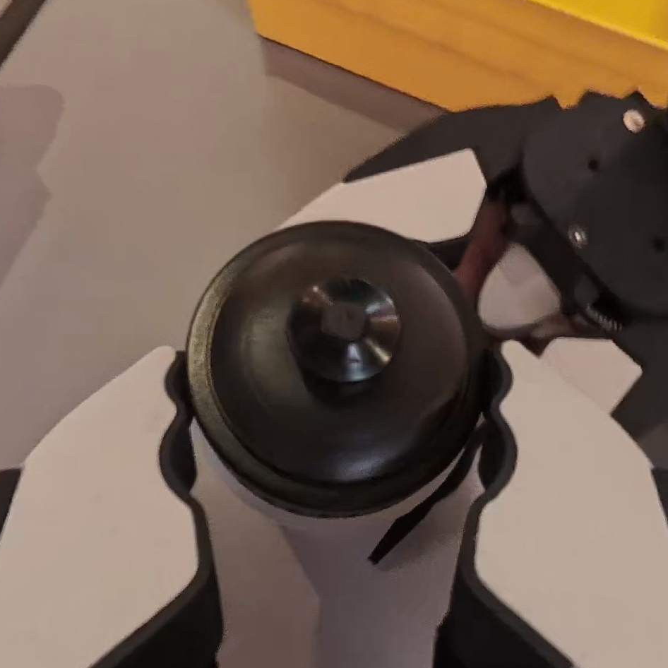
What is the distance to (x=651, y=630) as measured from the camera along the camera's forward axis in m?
0.062

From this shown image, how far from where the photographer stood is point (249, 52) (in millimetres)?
416

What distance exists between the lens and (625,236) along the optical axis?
167 mm

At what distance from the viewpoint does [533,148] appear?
175mm

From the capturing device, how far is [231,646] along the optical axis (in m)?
0.278

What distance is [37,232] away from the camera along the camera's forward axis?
1.191 feet

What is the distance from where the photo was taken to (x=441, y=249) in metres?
0.172

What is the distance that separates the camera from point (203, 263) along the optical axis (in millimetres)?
357
